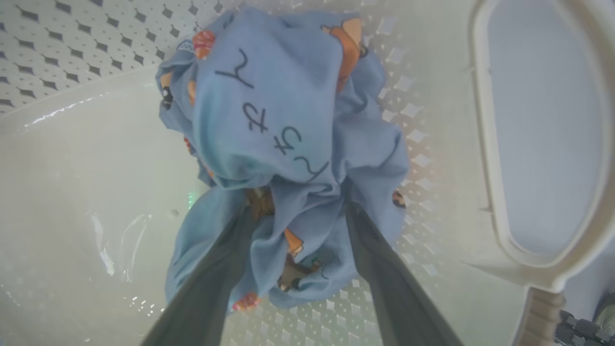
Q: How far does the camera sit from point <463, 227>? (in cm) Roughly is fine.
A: 12 centimeters, roughly.
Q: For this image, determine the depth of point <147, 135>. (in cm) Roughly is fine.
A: Roughly 16 centimeters from the viewpoint.
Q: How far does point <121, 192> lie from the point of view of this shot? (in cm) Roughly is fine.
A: About 16 centimeters.
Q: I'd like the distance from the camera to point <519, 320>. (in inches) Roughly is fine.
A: The camera is 4 inches from point <519, 320>.
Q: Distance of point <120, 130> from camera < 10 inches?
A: Yes.
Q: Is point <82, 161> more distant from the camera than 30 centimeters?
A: No.
